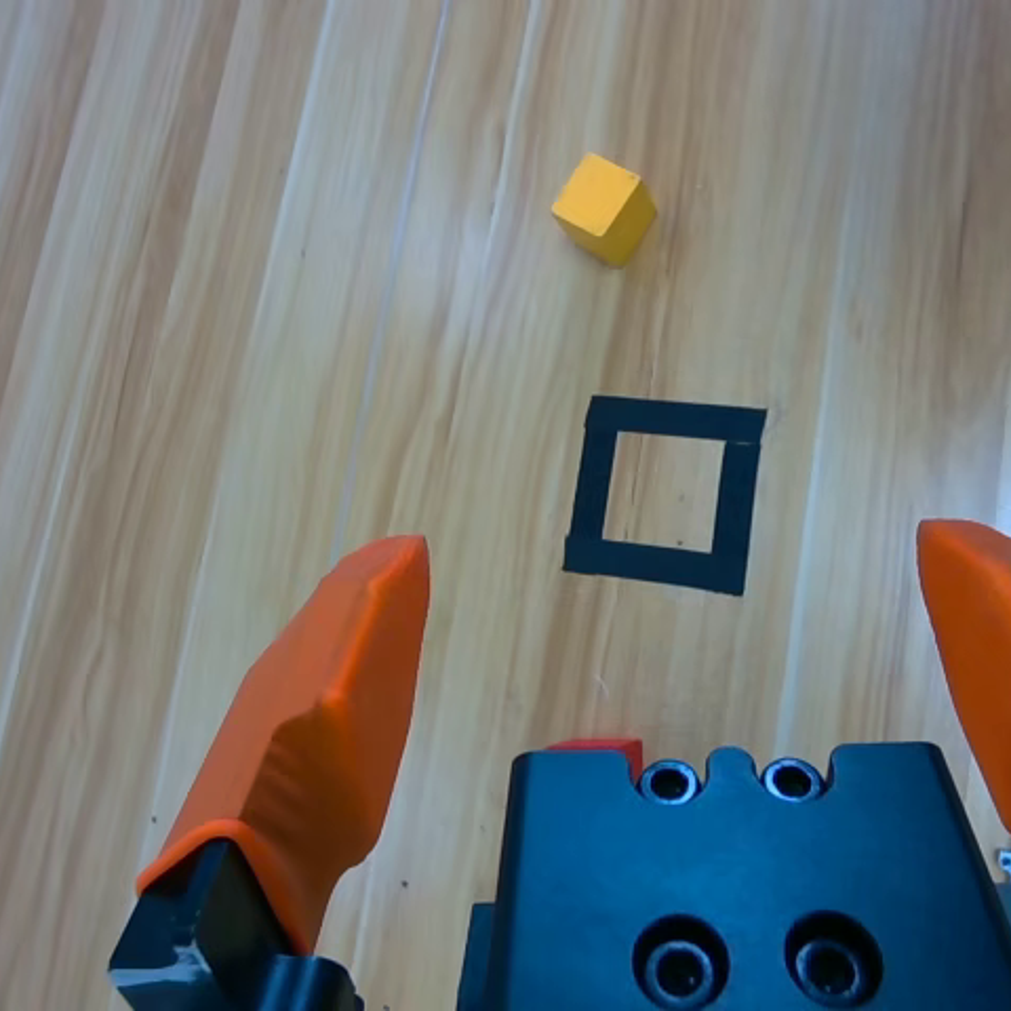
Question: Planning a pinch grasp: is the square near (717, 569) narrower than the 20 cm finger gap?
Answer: Yes

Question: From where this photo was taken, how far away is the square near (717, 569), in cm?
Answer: 44.3 cm

